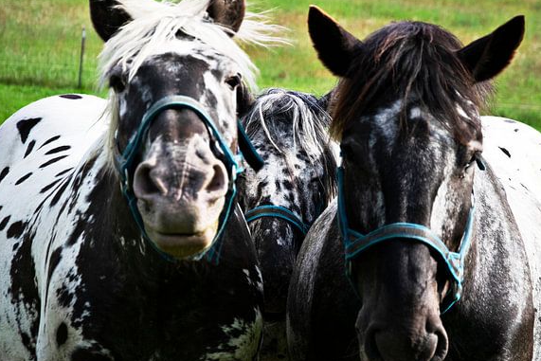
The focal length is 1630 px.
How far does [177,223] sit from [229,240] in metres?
1.61

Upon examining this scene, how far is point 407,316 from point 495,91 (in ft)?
5.58

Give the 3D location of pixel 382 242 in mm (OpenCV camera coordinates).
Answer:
(338, 186, 4917)

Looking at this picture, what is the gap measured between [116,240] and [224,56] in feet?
2.70

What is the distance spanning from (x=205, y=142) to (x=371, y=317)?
0.89 m

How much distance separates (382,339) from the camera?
15.6ft

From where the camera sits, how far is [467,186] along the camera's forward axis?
17.2 ft

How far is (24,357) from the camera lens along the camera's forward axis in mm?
7212

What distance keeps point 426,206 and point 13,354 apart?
9.88 ft

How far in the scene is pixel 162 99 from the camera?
5503mm

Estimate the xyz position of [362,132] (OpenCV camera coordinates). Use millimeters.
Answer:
(296, -155, 5225)

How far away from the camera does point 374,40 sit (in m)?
5.69

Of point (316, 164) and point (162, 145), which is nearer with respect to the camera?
point (162, 145)

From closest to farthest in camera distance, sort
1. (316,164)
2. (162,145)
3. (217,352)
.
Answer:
(162,145), (217,352), (316,164)

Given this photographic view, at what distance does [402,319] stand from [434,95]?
888 mm

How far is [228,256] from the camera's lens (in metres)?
6.48

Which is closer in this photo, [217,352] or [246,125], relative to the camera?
[217,352]

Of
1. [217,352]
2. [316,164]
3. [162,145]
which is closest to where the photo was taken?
[162,145]

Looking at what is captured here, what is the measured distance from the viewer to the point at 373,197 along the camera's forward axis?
5.08 meters

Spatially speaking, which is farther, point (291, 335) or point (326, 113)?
point (326, 113)

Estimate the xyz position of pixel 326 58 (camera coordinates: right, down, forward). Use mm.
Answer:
(201, -439, 5840)

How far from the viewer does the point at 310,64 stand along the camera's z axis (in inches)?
1452

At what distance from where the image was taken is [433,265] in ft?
16.0
